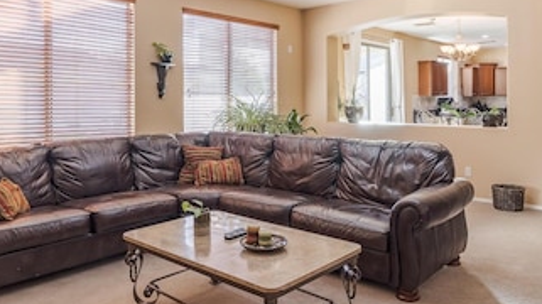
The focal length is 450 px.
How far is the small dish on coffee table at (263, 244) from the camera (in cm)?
255.7
